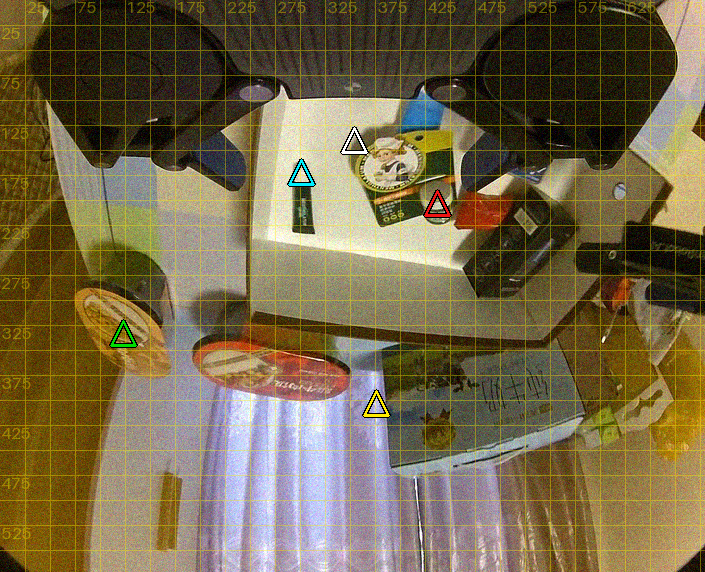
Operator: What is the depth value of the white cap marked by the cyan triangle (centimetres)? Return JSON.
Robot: {"answer_cm": 29.3}
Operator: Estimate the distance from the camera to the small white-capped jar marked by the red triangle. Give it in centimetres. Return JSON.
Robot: {"answer_cm": 29.4}
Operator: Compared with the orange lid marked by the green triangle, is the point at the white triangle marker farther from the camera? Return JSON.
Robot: {"answer": false}
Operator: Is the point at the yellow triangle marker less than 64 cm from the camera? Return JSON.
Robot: {"answer": false}
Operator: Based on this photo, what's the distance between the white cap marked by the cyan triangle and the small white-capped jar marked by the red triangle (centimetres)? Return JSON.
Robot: {"answer_cm": 12.9}
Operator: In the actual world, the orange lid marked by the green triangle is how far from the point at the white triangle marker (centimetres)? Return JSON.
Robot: {"answer_cm": 35.6}
